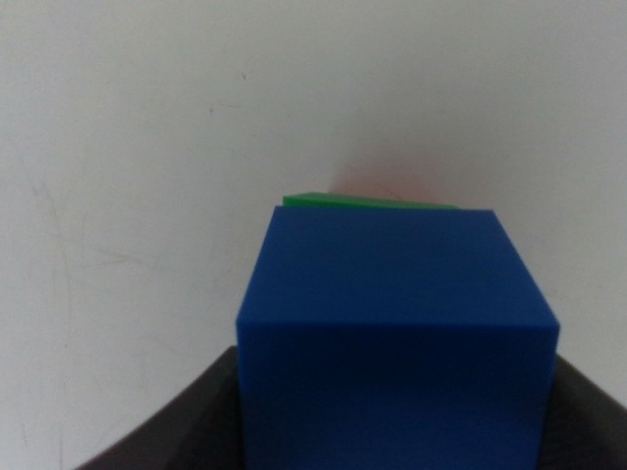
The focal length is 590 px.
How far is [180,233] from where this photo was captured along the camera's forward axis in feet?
0.816

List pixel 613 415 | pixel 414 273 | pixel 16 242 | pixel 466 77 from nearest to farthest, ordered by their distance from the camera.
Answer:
pixel 613 415 → pixel 414 273 → pixel 466 77 → pixel 16 242

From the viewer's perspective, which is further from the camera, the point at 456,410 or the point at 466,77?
the point at 466,77

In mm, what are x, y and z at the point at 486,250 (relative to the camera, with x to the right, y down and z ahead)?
(38, 3, 127)

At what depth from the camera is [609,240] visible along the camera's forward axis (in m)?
0.236

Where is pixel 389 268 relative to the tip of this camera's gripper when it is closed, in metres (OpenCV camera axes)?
(0.001, -0.025, 0.000)

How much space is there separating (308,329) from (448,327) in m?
0.023

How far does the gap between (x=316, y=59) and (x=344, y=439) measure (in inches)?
6.65

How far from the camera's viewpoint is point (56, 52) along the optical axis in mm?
243

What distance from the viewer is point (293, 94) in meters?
0.238

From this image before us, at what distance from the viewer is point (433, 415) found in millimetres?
102

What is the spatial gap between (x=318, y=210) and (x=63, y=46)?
0.502 ft

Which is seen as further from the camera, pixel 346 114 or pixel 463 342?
pixel 346 114

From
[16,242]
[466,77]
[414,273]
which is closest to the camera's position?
[414,273]

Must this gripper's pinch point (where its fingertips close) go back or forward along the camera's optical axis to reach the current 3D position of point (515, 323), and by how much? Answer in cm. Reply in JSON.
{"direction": "back", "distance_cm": 2.0}

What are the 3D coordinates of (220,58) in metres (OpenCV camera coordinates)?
(-0.037, -0.070, 0.239)

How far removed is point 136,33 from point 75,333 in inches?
4.94

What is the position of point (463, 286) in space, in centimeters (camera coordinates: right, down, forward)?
(2.8, 1.0, 11.1)

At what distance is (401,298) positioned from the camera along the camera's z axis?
10.6 centimetres

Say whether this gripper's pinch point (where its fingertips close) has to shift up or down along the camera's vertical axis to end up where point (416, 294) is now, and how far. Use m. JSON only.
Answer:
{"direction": "up", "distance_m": 0.020}

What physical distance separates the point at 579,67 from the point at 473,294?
163mm

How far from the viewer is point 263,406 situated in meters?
0.103

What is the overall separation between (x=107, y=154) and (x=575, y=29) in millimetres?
194

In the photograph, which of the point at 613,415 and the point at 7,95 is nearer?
the point at 613,415

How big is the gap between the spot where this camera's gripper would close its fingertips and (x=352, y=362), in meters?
0.022

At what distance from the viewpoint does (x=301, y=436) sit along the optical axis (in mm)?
105

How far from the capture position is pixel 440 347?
0.099 meters
